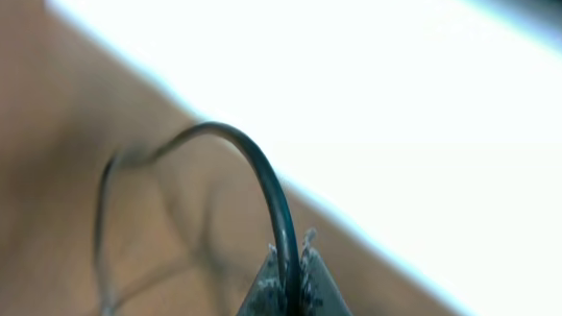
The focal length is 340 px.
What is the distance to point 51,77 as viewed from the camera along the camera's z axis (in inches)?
22.00

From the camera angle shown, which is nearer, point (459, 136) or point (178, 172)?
point (459, 136)

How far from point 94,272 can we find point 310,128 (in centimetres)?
35.1

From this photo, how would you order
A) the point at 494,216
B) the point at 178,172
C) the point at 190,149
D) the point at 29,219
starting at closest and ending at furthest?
the point at 29,219 → the point at 494,216 → the point at 178,172 → the point at 190,149

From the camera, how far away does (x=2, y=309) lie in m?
0.333

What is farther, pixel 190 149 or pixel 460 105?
pixel 190 149

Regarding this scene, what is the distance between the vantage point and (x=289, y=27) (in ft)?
1.578

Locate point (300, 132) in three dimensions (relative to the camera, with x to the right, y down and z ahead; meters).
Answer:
(0.033, -0.041, 0.557)

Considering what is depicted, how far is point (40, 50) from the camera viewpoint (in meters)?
0.594

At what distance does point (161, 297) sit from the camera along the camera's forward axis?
0.387m

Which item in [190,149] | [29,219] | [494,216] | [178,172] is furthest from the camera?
[190,149]

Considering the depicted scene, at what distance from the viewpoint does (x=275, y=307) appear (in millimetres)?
69

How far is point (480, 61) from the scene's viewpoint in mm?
366

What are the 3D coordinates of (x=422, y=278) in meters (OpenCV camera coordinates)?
(0.227, 0.193, 0.533)

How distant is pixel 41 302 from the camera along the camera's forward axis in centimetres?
34.6

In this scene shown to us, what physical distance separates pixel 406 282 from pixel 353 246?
9.5 centimetres

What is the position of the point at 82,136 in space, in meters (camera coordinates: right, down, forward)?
(-0.292, -0.032, 0.501)

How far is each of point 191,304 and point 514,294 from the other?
0.445 meters

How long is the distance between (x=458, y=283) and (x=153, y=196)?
476 mm

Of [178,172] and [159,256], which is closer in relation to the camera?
[159,256]

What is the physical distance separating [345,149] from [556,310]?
1.175 ft

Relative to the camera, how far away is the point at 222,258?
0.445m

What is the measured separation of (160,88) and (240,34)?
0.199m
